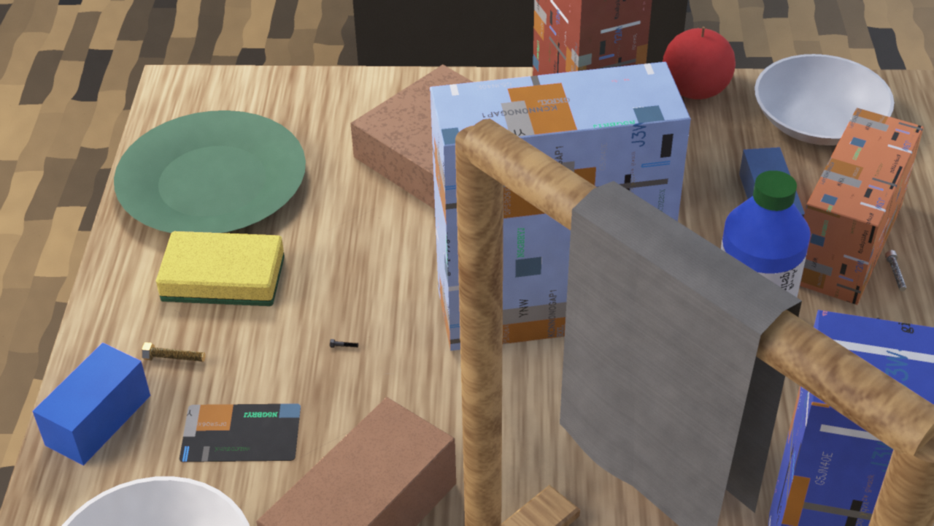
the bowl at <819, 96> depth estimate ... 131 cm
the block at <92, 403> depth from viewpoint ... 101 cm
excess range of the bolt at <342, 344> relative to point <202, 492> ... 15 cm
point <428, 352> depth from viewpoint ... 109 cm
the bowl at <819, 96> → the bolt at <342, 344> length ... 53 cm
